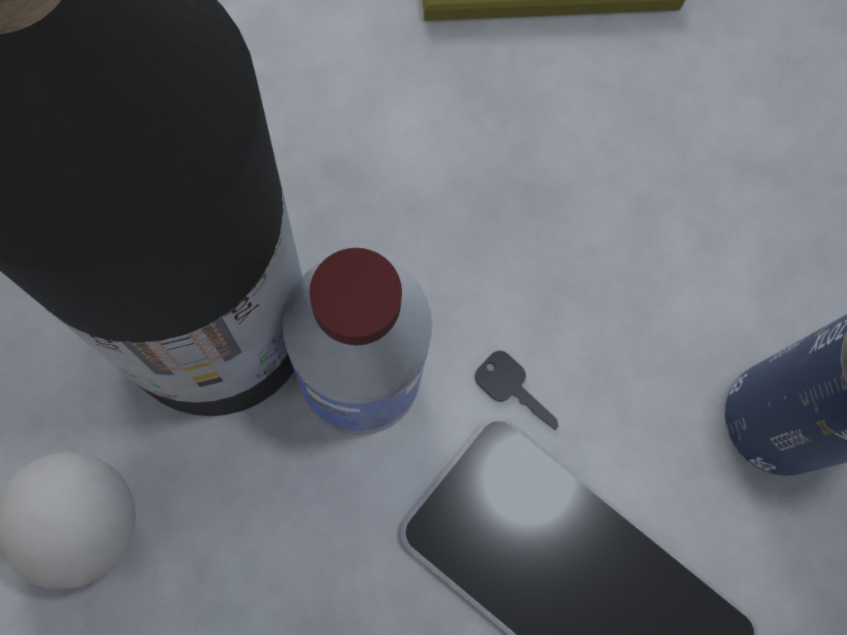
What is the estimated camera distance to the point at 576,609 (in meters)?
0.461

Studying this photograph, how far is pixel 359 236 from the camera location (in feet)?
1.658

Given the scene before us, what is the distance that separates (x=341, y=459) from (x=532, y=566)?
97 millimetres

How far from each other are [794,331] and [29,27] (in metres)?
0.396

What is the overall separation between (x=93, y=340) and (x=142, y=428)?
0.146 m

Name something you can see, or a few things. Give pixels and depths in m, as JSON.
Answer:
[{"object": "key", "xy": [509, 384], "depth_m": 0.489}]

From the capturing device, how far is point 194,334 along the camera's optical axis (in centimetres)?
33.6

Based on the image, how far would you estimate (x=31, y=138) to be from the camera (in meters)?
0.226

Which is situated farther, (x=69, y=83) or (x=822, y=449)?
(x=822, y=449)

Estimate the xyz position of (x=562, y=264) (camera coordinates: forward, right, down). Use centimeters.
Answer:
(50.7, 6.6, -2.5)

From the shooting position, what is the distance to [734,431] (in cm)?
47.9

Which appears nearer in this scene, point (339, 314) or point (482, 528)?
point (339, 314)

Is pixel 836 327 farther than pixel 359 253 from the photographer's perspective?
Yes

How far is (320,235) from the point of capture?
0.504 m

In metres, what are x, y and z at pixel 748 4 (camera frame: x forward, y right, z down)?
(0.545, 0.166, -0.160)

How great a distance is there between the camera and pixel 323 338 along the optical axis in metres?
0.363

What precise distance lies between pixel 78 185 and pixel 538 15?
34.8 centimetres

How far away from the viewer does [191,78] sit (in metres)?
0.244
